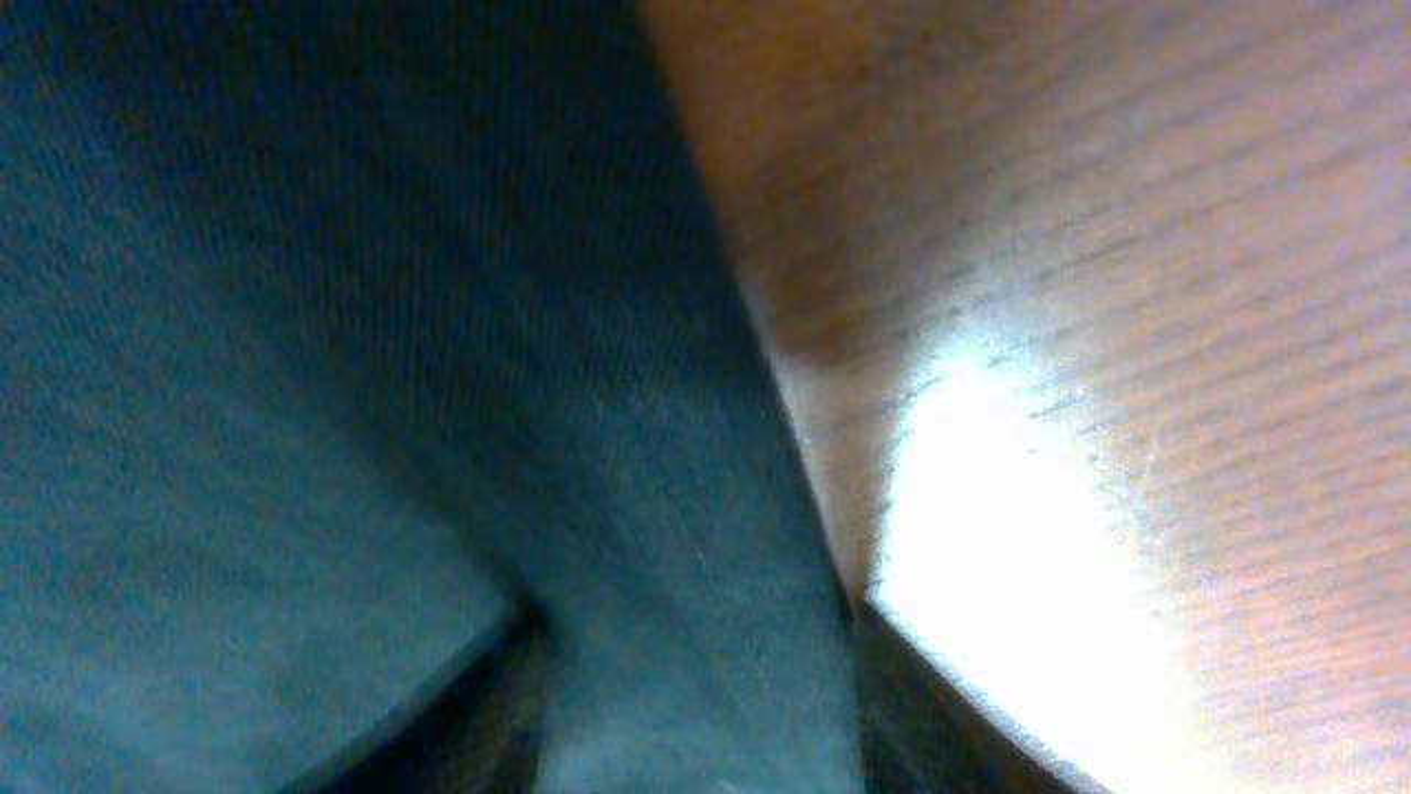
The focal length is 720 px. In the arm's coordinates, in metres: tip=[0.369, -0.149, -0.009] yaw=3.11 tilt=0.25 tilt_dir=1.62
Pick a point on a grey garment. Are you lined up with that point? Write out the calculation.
Grey garment: pixel (375, 316)
Going straight down, the gripper lands at: (697, 638)
Error right in the image ≈ -0.030 m
Error up in the image ≈ 0.051 m
Image right, in the arm's axes = (cos(yaw), sin(yaw)) = (cos(3.11), sin(3.11)) = (-1.000, 0.032)
Image up, in the arm's axes = (-sin(yaw), cos(yaw)) = (-0.032, -1.000)
Move = error right × image right + error up × image up = -0.030 × (-1.000, 0.032) + 0.051 × (-0.032, -1.000) = (0.028, -0.052) m
Target = tip + move = (0.369, -0.149) + (0.028, -0.052) = (0.397, -0.201) m
Distance to move = √(0.028² + (-0.052)²) = 0.059 m
Lined up (within 0.02 m)? 0.059 ≥ 0.02, so no
